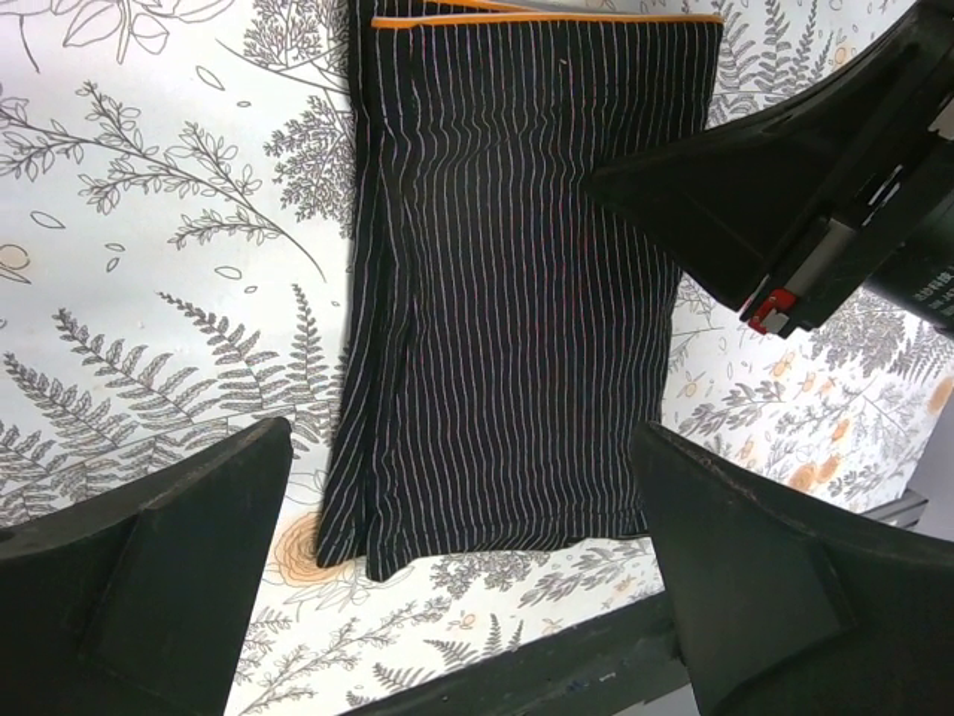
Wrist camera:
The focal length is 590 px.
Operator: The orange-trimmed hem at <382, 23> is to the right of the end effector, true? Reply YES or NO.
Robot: NO
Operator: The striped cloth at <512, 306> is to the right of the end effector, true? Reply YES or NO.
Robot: YES
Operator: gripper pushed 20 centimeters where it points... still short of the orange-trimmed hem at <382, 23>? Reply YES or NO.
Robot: NO
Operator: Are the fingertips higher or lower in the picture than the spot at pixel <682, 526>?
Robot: higher
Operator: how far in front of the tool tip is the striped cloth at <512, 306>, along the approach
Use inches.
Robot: 3.9 inches
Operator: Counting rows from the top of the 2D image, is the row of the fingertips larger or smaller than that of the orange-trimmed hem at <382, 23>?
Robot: larger
